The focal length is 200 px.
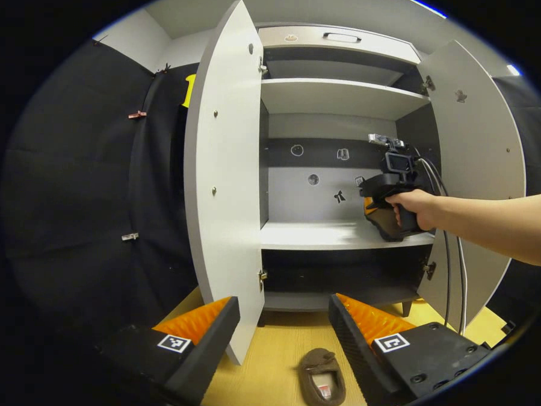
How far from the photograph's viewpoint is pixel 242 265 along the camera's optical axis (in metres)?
0.293

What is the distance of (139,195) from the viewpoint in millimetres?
809

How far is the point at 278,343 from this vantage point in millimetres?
395

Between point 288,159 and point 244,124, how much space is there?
1.229 feet

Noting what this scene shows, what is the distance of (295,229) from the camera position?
538mm

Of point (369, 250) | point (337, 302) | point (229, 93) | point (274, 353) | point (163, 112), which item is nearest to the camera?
point (337, 302)

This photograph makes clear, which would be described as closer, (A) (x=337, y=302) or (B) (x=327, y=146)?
(A) (x=337, y=302)

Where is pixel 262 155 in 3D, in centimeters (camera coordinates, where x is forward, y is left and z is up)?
(53.9, 2.4, 15.6)

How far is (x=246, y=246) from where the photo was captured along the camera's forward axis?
0.321 metres

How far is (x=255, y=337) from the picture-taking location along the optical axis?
42.3 centimetres

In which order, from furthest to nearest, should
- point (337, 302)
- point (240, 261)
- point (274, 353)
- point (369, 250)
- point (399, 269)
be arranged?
point (369, 250)
point (399, 269)
point (274, 353)
point (240, 261)
point (337, 302)

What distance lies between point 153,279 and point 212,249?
942 mm

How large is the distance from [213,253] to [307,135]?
0.587m

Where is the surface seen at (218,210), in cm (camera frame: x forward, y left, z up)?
(21.7, 6.1, -1.0)

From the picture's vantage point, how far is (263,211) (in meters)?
0.557

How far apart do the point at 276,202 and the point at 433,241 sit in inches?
20.80

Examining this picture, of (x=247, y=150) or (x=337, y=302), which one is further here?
(x=247, y=150)

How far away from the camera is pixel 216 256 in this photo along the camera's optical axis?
207mm

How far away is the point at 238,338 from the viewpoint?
0.240 metres

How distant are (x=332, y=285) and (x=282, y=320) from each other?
0.204 metres

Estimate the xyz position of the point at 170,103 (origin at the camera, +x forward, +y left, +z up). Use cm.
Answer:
(83.2, 57.4, 63.2)

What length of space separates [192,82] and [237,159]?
0.983 meters

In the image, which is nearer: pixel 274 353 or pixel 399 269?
pixel 274 353
